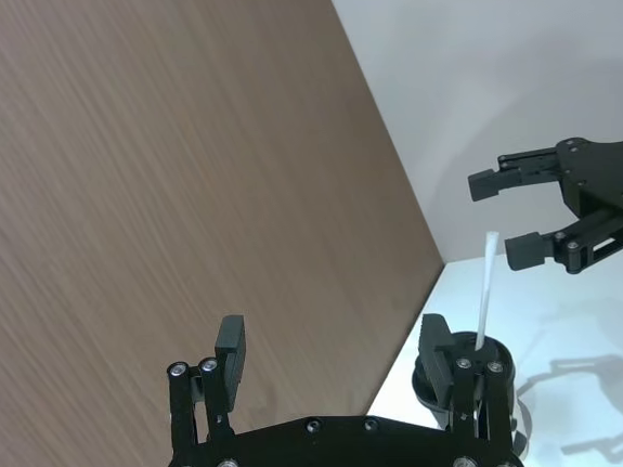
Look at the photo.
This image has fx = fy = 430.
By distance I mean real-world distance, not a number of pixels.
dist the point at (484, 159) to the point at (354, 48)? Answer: ~27.4 cm.
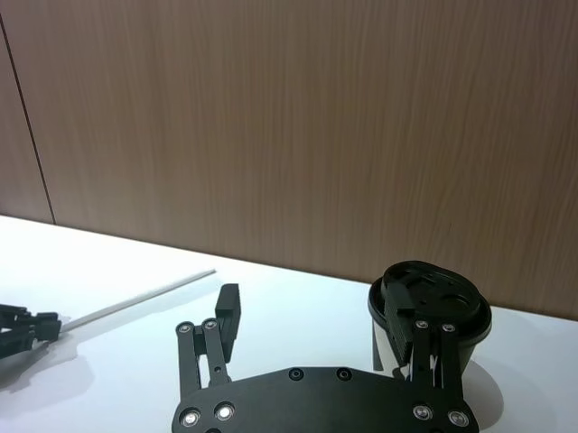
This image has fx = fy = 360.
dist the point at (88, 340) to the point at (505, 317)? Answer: ~46.4 cm.
